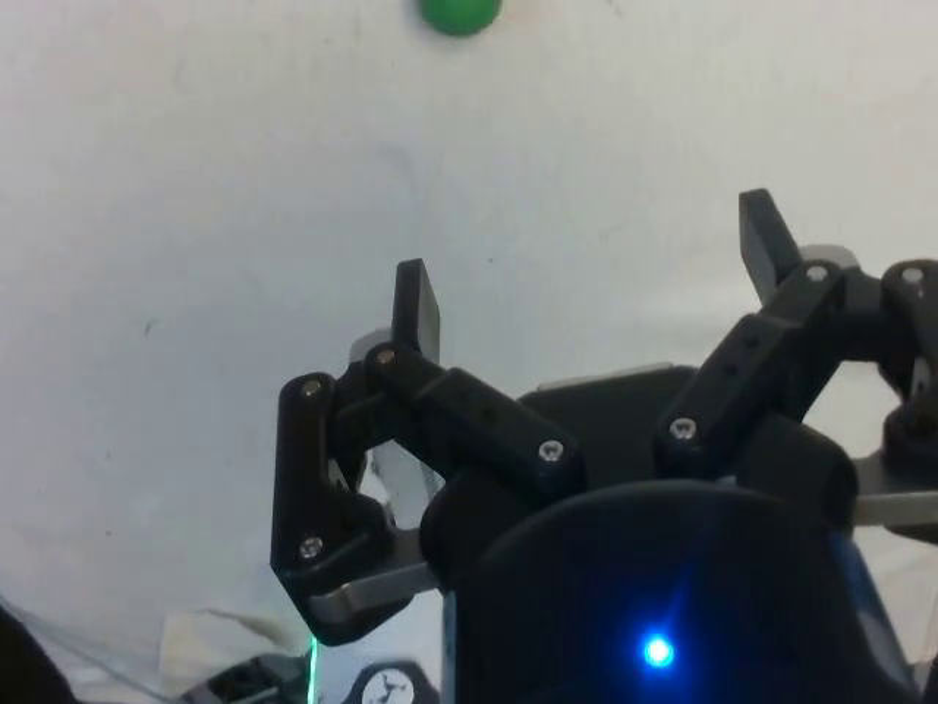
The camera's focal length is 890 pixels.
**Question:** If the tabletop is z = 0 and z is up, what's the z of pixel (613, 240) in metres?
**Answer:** About 0.00 metres.

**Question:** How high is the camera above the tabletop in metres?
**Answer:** About 0.47 metres.

